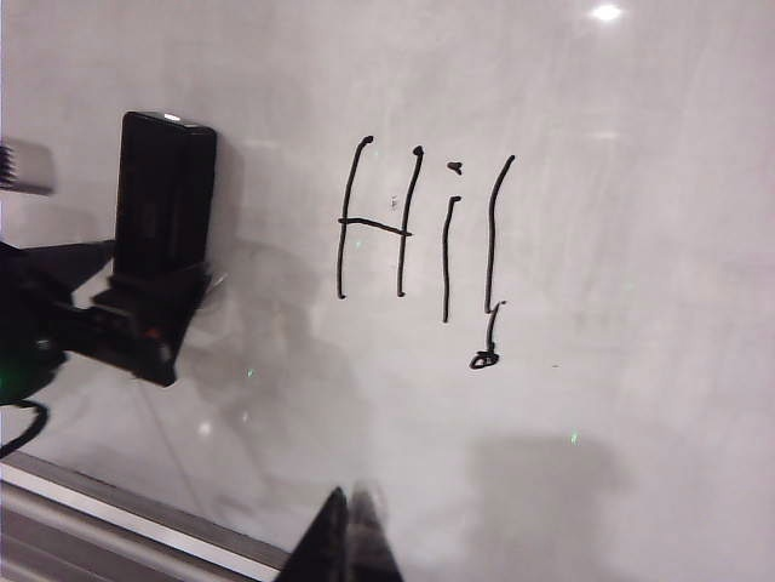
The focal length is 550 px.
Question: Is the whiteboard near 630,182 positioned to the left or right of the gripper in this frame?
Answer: Right.

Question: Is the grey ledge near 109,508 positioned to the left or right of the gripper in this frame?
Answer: Left.

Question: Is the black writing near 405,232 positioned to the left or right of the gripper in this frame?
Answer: Right.

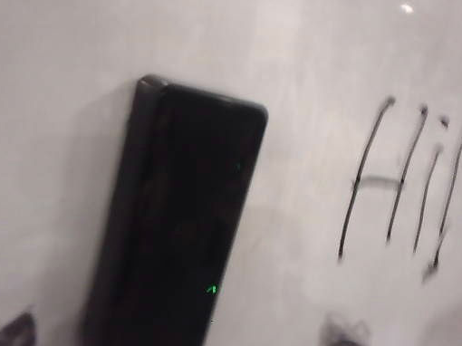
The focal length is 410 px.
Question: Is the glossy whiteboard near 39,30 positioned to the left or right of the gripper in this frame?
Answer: Left.

